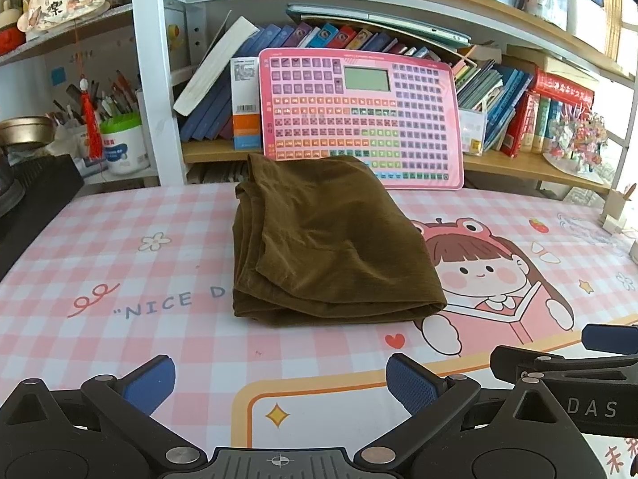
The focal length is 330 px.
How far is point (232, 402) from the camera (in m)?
0.212
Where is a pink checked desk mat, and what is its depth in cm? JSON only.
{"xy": [102, 255], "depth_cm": 34.6}
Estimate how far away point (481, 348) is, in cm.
23.7
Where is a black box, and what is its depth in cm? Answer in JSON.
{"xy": [8, 237], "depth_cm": 32.8}
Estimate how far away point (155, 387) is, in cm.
11.5
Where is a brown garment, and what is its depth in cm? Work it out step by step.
Pixel: (334, 246)
Opposite edges: (233, 239), (423, 239)
Apparent span = 423 - 233 = 190 px
Actual span: about 16.2 cm
Distance = focal length * actual span / apparent span = 330 * 16.2 / 190 = 28.1 cm
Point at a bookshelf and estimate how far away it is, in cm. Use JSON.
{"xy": [526, 170], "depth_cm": 47.3}
